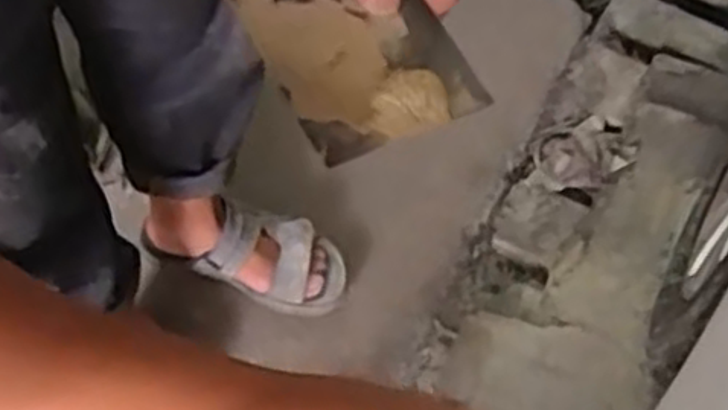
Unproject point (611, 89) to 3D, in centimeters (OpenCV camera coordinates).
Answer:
(33.2, -15.5, 128.7)

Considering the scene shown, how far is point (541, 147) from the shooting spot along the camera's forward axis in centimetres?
126.9

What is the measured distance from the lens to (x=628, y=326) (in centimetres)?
112.5

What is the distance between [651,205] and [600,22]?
29.7 cm

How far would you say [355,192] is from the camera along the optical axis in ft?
3.967

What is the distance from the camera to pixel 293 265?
113.4 cm

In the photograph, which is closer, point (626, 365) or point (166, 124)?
point (166, 124)

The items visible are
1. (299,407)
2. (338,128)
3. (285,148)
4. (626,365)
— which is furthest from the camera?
(285,148)

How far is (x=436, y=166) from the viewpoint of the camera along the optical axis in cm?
123.9

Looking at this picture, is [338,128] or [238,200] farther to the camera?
[238,200]

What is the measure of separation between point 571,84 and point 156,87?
624mm

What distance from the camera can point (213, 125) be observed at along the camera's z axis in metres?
0.976

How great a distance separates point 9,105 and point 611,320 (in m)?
0.731

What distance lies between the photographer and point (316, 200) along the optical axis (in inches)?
47.06

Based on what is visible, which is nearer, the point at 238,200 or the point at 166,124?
the point at 166,124

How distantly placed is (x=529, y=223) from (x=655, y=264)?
6.40 inches

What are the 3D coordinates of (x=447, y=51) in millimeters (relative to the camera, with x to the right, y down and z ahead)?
(35, -65, 406)

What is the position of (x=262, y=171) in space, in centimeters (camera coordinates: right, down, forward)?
(-12.3, -4.1, 118.9)

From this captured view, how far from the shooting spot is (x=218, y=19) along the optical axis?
86.3cm

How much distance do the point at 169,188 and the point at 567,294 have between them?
47.9 cm

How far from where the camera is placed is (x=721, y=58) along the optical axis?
128.0cm

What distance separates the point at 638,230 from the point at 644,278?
61 millimetres

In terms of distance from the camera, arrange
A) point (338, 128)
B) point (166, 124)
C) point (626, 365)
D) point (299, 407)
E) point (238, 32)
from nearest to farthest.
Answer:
point (299, 407), point (338, 128), point (238, 32), point (166, 124), point (626, 365)
